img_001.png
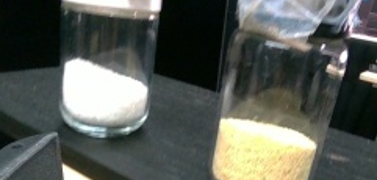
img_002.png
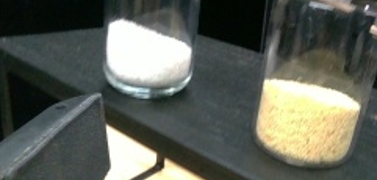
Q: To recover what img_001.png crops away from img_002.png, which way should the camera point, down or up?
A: down
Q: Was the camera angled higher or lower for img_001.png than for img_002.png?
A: higher
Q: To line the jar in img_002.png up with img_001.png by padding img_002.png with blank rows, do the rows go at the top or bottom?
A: top
